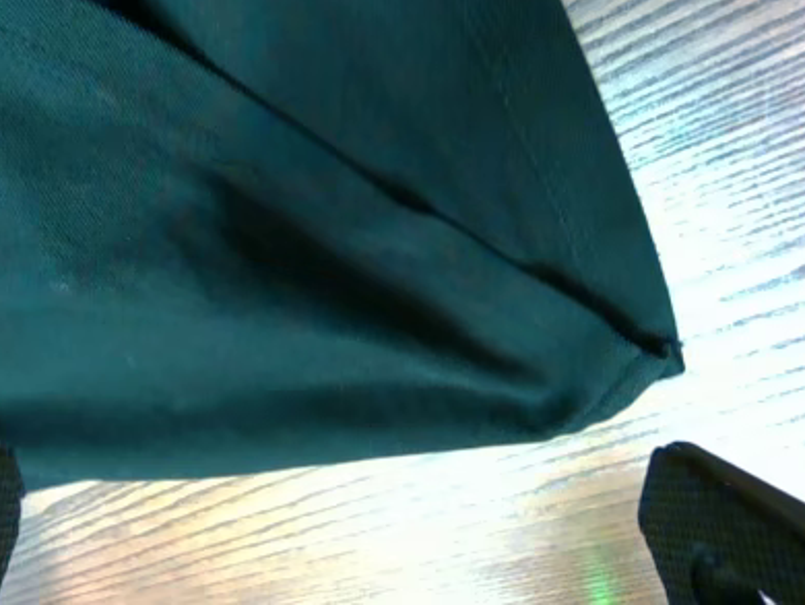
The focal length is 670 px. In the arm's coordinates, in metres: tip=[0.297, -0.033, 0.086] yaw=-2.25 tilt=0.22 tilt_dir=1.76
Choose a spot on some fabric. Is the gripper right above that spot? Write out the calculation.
Fabric: at (159, 205)
Going straight down, the gripper lands at: (384, 173)
Offset right in the image ≈ -0.058 m
Offset up in the image ≈ -0.012 m
Image right, in the arm's axes = (cos(yaw), sin(yaw)) = (cos(-2.25), sin(-2.25)) = (-0.628, -0.778)
Image up, in the arm's axes = (-sin(yaw), cos(yaw)) = (0.778, -0.628)
Move = offset right × image right + offset up × image up = -0.058 × (-0.628, -0.778) + (-0.012) × (0.778, -0.628) = (0.027, 0.053) m
Goal = tip + move = (0.297, -0.033) + (0.027, 0.053) = (0.324, 0.020) m
Distance to move = √(0.027² + 0.053²) = 0.059 m
Lined up (within 0.02 m)? 0.059 ≥ 0.02, so no
